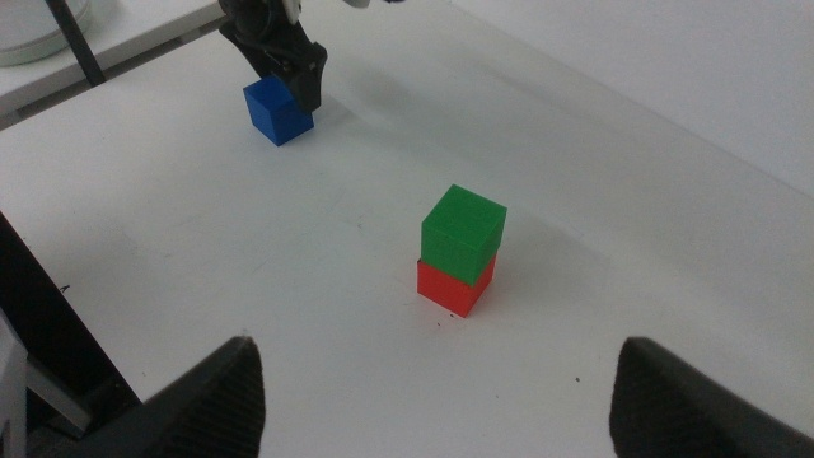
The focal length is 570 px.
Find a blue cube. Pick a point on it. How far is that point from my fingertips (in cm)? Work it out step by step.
Where the fingertips would meet: pixel (434, 387), depth ≈ 11.9 cm
Blue cube: pixel (281, 120), depth ≈ 61.5 cm
Forward = object depth - fingertip depth = 61.5 - 11.9 = 49.6 cm
Right of the fingertips ≈ -13.2 cm
Down from the fingertips ≈ -15.1 cm
Distance = sqrt(forward^2 + right^2 + down^2) = sqrt(49.6^2 + (-13.2)^2 + (-15.1)^2) = 53.5 cm
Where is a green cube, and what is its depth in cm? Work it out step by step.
Location: (462, 227)
Edge pixels: (442, 271), (480, 196)
Size in pixels = sqrt((480 - 442)^2 + (271 - 196)^2) = 84 px
True size ≈ 6.8 cm
Depth = focal length * true size / size in pixels = 570 * 6.8 / 84 = 46.1 cm
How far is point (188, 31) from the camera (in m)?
0.809
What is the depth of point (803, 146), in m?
0.580
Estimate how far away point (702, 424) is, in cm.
8.5
